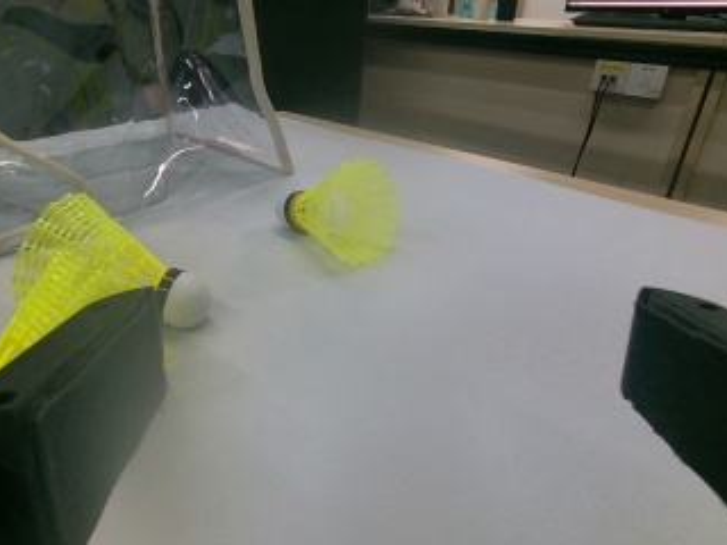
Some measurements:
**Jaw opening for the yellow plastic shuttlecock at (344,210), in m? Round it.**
0.06 metres

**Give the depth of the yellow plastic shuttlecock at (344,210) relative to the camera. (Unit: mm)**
330 millimetres

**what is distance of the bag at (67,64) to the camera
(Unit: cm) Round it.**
31 centimetres

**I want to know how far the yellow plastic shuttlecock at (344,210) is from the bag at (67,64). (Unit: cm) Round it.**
20 centimetres

